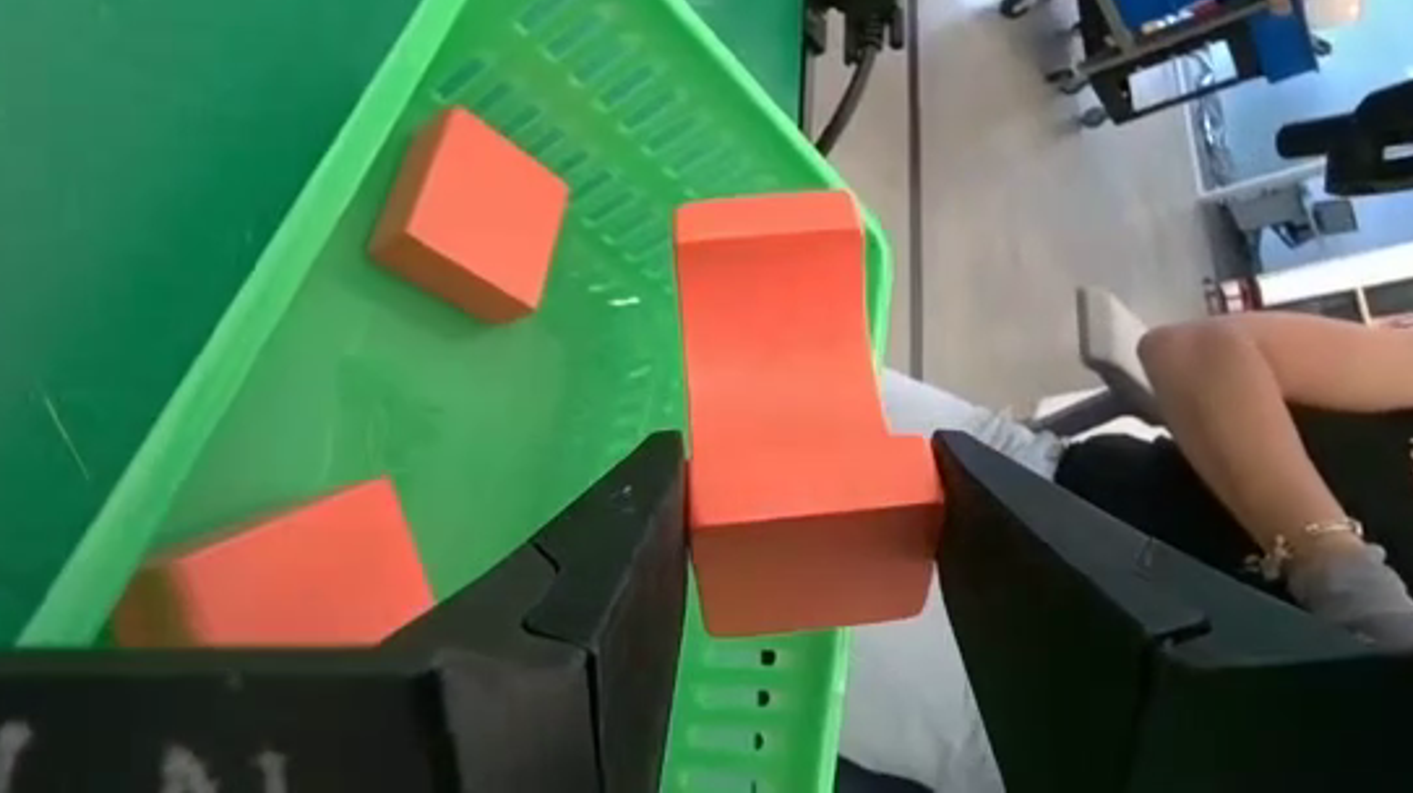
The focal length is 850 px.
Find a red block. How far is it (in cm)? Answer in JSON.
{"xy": [780, 379], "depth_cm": 11.8}
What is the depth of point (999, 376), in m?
2.09
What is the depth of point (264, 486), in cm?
13.7
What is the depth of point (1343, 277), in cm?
323.8
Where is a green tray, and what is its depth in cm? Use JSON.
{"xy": [640, 63], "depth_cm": 16.2}
